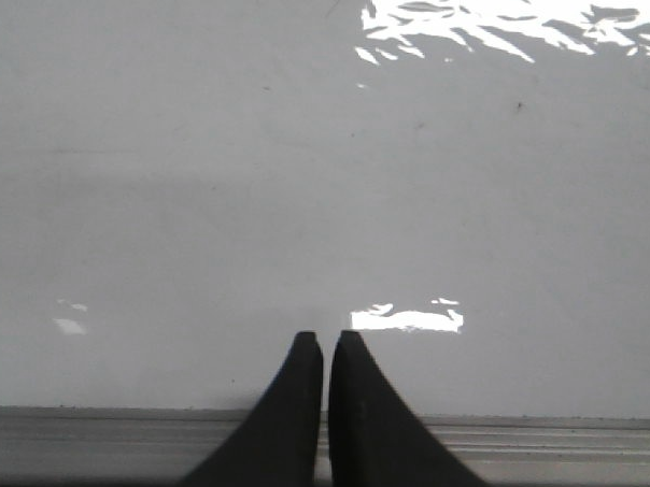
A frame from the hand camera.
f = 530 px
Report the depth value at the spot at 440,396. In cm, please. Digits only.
16.0

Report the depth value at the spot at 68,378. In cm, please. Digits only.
15.9

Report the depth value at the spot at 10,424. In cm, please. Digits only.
15.7

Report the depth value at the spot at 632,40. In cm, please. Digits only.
16.5

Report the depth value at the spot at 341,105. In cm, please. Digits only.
16.3

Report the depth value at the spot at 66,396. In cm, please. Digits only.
15.8

